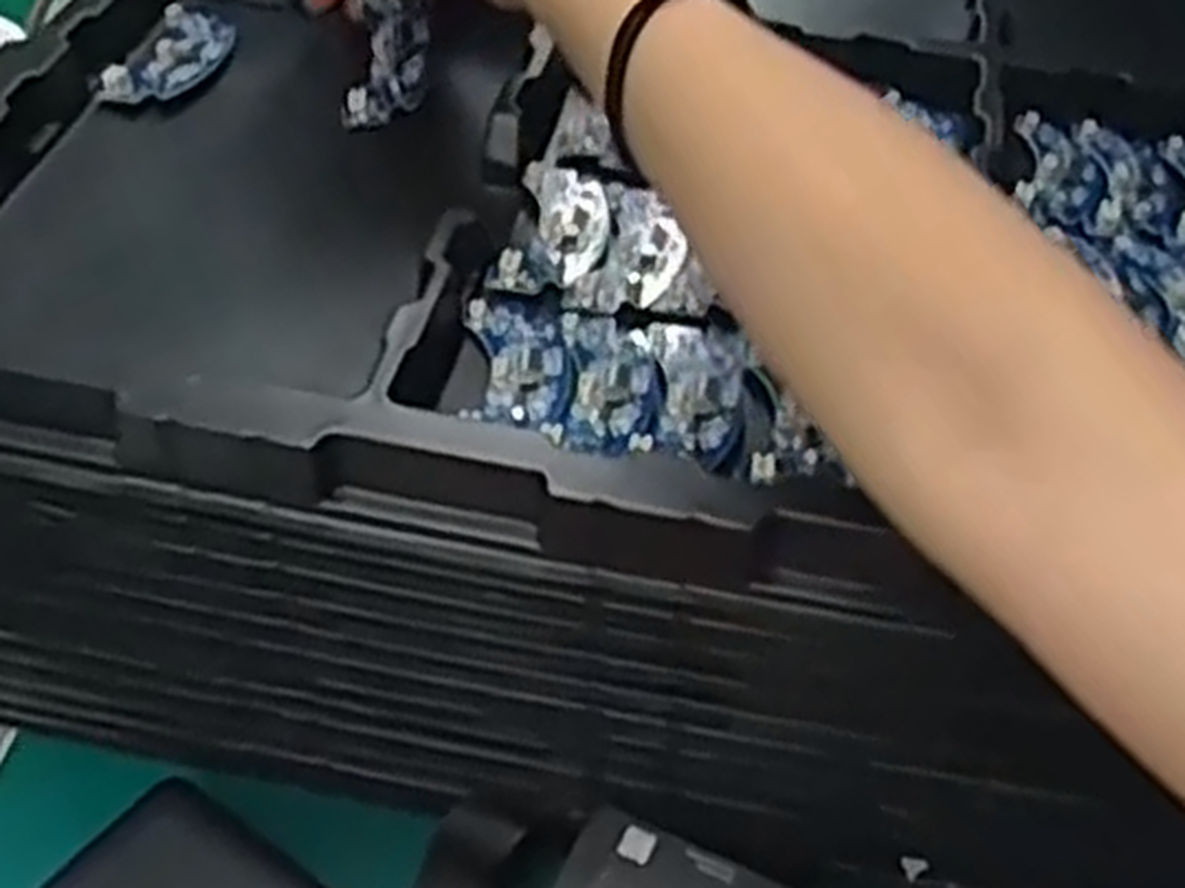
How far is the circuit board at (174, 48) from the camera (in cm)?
53.0
